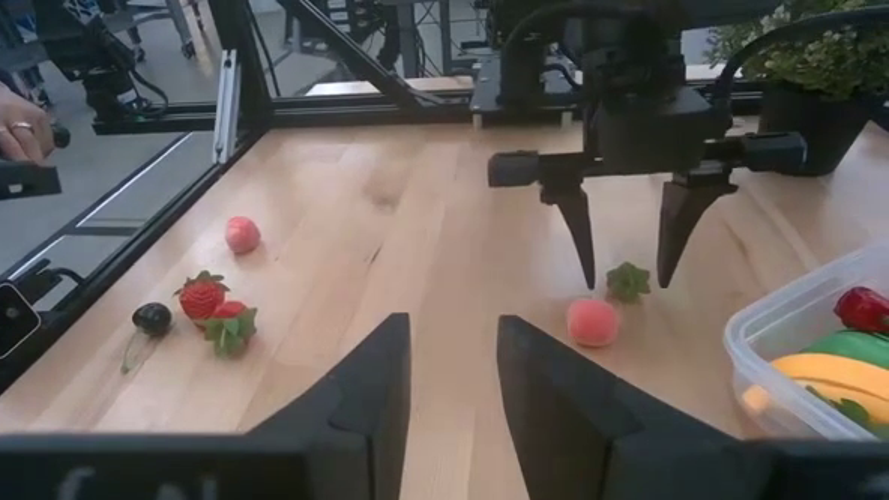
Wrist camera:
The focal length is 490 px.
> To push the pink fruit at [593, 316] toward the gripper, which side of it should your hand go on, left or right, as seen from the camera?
Right.
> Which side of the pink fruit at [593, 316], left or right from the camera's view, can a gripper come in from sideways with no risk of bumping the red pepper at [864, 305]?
Left.
